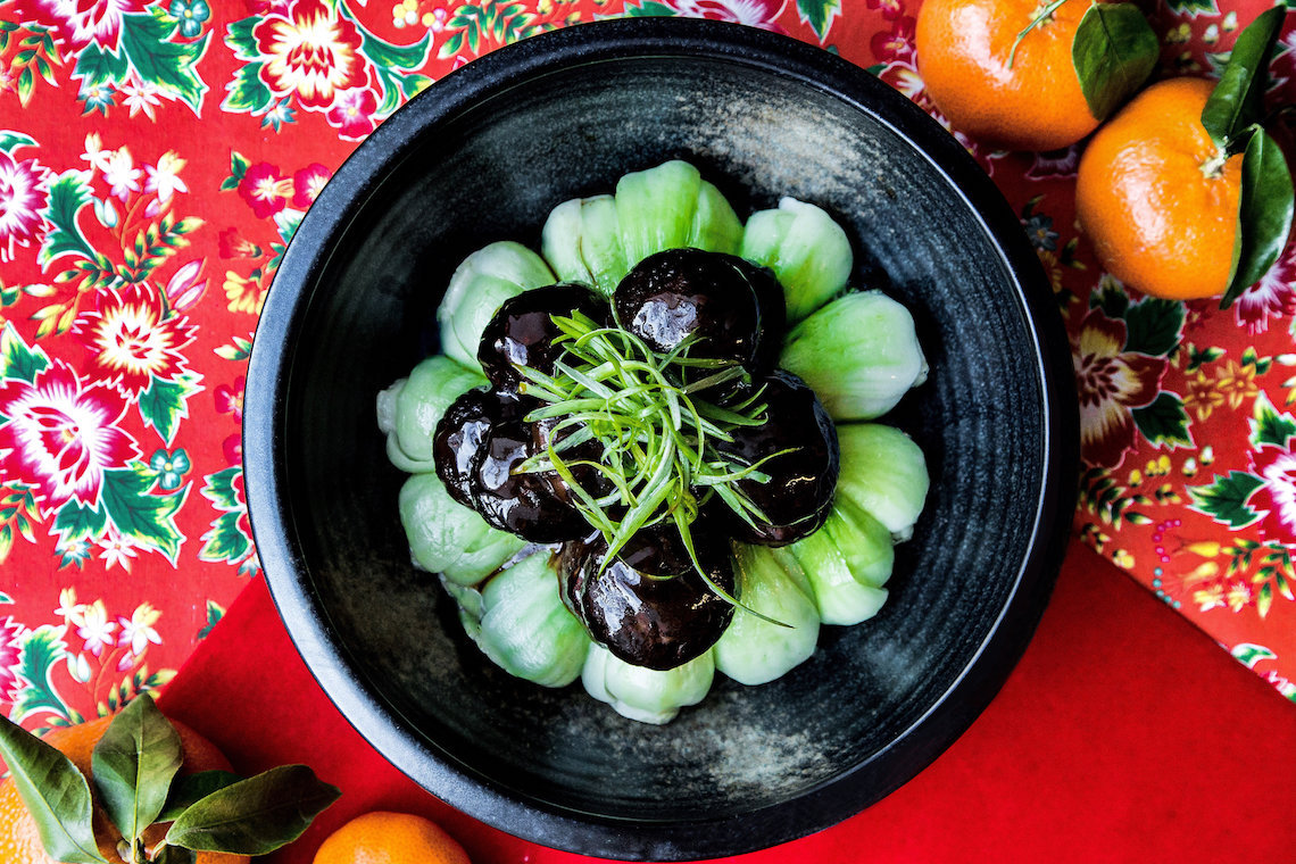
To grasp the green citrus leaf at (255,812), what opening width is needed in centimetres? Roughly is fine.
My estimate is 2 cm.
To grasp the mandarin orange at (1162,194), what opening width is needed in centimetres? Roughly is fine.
My estimate is 6 cm.
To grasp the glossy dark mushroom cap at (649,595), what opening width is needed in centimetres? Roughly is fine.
My estimate is 4 cm.
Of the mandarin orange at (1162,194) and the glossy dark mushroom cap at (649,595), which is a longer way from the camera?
Probably the mandarin orange.
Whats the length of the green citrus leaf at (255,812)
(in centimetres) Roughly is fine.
It's about 5 cm long.
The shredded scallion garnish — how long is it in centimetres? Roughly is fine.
I'd guess 7 cm.
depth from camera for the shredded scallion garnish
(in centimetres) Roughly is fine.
It's about 31 cm away.
